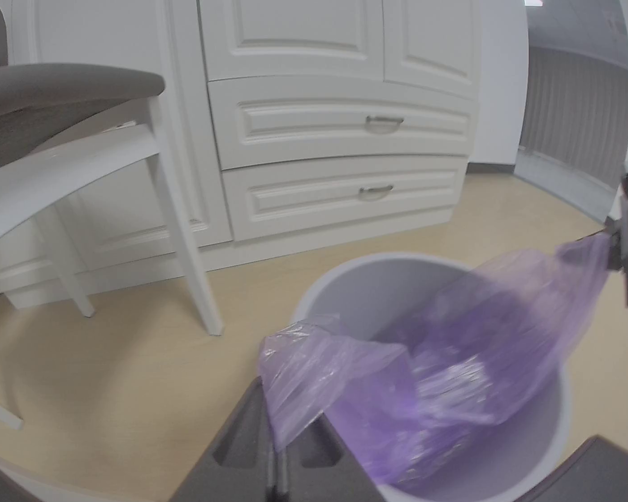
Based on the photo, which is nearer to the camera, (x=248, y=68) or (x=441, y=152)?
(x=248, y=68)

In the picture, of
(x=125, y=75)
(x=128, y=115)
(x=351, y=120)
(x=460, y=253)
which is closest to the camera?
(x=125, y=75)

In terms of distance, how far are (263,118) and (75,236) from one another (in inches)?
20.47

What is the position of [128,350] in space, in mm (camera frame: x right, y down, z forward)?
(-378, 209, 360)

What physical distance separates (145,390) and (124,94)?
0.447m

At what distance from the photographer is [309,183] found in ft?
1.831

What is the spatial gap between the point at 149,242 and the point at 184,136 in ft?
0.871

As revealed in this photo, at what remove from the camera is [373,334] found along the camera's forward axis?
10.76 inches

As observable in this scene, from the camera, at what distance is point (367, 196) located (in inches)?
25.32

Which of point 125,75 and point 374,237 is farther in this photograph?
point 374,237

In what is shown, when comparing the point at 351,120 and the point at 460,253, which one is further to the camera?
the point at 460,253

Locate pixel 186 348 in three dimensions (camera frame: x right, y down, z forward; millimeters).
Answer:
(-246, 194, 388)

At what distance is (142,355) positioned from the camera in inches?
14.09

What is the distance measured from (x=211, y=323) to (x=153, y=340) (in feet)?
0.482

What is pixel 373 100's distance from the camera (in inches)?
19.43

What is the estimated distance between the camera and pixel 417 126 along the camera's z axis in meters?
0.573

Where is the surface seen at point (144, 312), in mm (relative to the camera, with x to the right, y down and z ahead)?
(-398, 147, 447)

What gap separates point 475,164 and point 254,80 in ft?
5.830

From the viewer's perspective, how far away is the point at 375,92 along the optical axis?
48.5cm

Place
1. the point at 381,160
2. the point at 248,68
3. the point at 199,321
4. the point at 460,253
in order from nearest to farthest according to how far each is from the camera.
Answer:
1. the point at 248,68
2. the point at 199,321
3. the point at 381,160
4. the point at 460,253

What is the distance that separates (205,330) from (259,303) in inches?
5.20

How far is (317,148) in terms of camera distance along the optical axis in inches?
20.11

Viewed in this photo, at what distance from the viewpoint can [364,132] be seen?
53.1 centimetres
